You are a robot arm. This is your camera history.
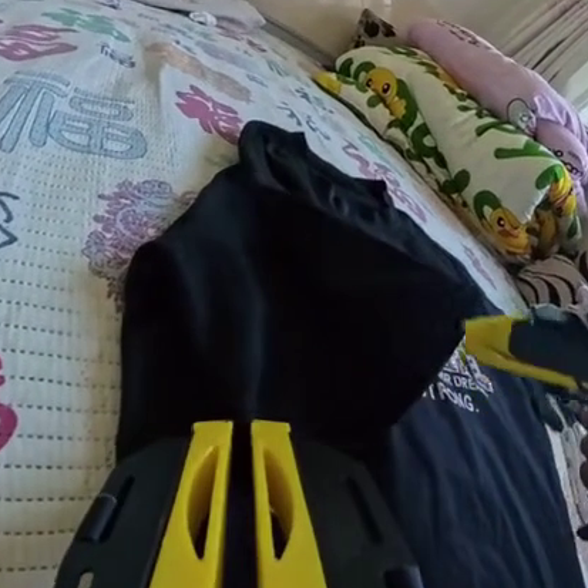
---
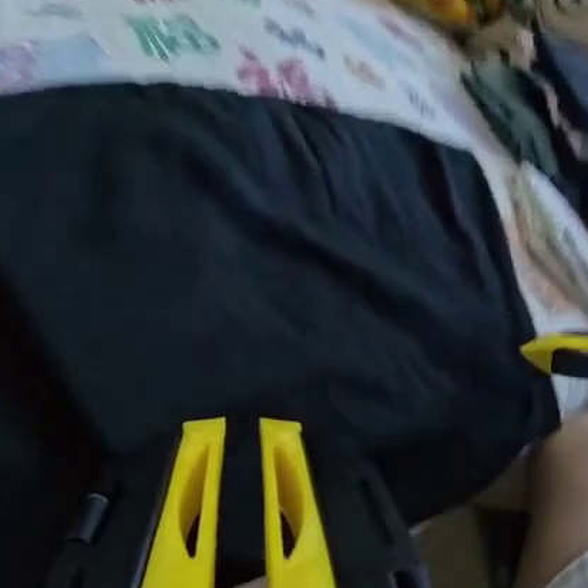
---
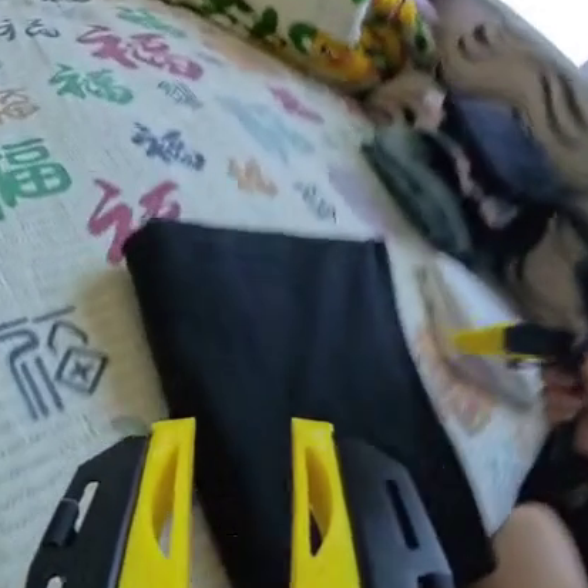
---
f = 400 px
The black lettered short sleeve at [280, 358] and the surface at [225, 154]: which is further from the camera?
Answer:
surface at [225, 154]
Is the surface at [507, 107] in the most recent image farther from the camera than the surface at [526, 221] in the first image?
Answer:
No
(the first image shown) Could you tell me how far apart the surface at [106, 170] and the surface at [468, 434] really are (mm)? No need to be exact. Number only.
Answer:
398
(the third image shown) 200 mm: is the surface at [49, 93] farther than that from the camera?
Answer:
Yes
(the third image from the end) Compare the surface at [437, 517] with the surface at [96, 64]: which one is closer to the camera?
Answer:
surface at [437, 517]
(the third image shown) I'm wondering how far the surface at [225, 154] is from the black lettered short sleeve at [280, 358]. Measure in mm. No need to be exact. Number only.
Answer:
325
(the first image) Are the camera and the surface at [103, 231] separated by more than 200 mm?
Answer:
Yes
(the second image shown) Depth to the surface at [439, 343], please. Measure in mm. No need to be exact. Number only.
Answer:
344
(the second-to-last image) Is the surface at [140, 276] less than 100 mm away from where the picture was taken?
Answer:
No
